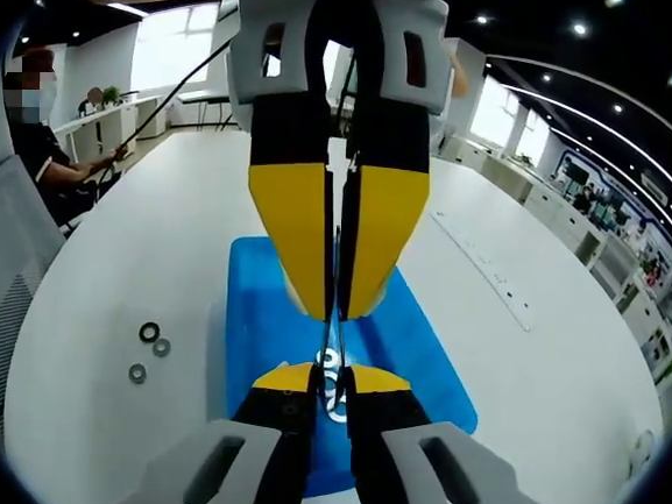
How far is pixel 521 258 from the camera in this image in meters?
0.364

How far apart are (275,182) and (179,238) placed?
0.234m

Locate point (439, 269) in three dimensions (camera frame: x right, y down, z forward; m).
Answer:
(0.127, 0.021, 0.284)

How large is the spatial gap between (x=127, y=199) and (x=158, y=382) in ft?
0.985

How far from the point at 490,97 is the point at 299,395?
223.49 inches

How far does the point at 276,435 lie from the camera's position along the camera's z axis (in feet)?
0.165

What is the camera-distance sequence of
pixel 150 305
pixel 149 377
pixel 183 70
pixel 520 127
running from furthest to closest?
pixel 520 127 > pixel 183 70 > pixel 150 305 > pixel 149 377

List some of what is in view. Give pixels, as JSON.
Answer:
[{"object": "thin metal tweezers", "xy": [329, 324]}]

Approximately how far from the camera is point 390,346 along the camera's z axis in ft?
0.560

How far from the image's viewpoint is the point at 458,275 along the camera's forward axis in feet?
0.924

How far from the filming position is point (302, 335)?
6.94 inches

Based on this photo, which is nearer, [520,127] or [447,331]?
[447,331]

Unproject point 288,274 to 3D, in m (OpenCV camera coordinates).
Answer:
(-0.013, 0.006, 0.068)

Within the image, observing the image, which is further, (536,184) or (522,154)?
(522,154)

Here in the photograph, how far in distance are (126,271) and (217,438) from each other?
0.222 metres

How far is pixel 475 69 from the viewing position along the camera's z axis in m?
2.908

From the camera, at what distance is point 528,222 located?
0.561 meters

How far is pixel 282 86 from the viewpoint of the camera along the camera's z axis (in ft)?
0.190
